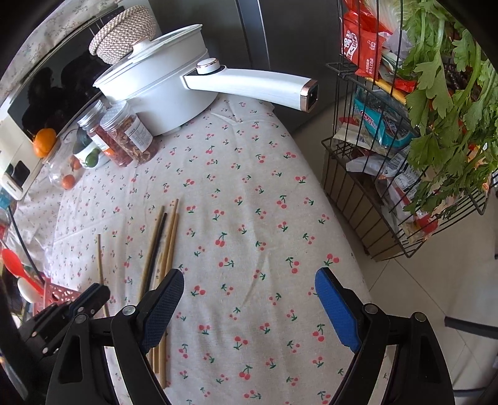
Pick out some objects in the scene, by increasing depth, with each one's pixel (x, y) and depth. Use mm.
wooden chopstick: [156, 366], 158 mm
wooden chopstick: [154, 357], 163 mm
wooden chopstick: [162, 354], 168 mm
blue plastic package: [385, 124], 194 mm
wooden chopstick: [147, 273], 215 mm
white electric pot: [169, 79], 223 mm
clear plastic jar: [122, 124], 224 mm
black wire basket: [369, 177], 314 mm

